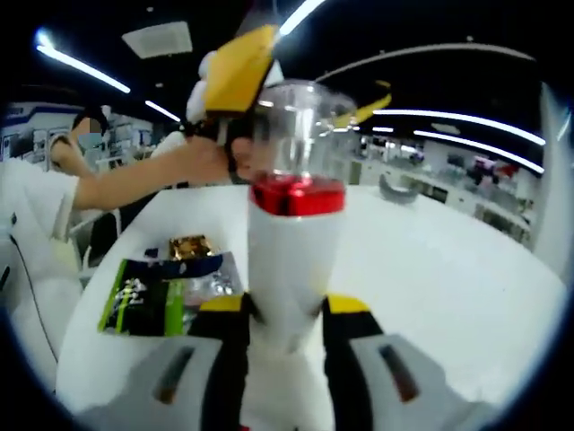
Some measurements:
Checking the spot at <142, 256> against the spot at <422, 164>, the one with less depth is the spot at <142, 256>.
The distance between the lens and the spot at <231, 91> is 7.1 cm.
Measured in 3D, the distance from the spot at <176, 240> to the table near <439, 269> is 42.4 cm.
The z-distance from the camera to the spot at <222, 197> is 46.6 cm.
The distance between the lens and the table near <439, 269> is 22.4 cm.
